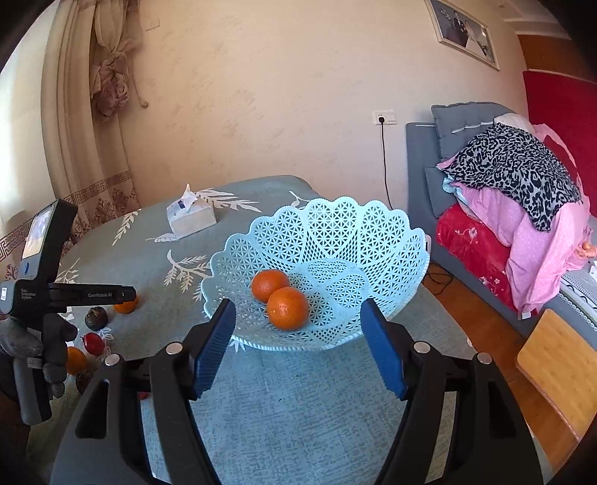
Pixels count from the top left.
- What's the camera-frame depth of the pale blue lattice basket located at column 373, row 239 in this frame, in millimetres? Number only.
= 257
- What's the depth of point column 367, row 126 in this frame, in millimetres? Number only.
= 1211
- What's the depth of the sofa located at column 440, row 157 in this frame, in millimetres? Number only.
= 1201
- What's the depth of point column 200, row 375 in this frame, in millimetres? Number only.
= 67
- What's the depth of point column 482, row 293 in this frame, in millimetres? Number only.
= 940
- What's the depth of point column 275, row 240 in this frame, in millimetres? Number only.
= 298
